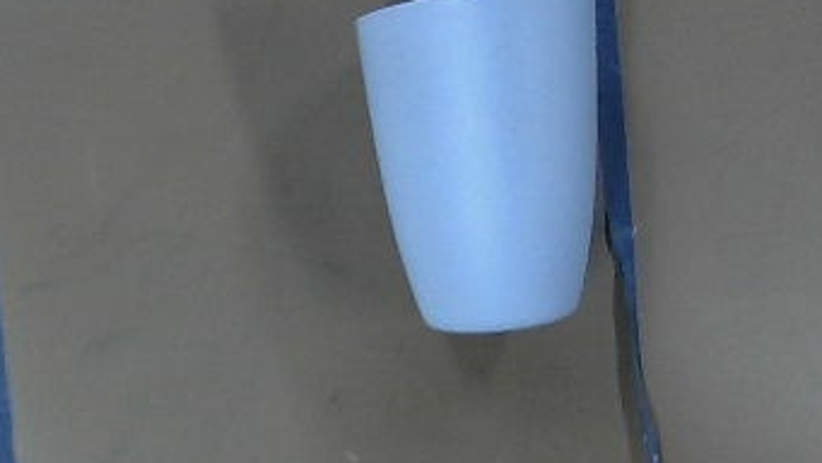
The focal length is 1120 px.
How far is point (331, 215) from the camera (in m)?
0.415
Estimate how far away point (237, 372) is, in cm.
41.8
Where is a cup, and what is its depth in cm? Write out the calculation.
Location: (483, 73)
Edges: (382, 174), (594, 144)
Size in the image = sqrt((594 - 382)**2 + (174 - 144)**2) = 214 px
Real size ~ 6.9 cm
Distance = focal length * real size / size in the image = 1120 * 6.9 / 214 = 36.1 cm
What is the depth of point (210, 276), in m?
0.414
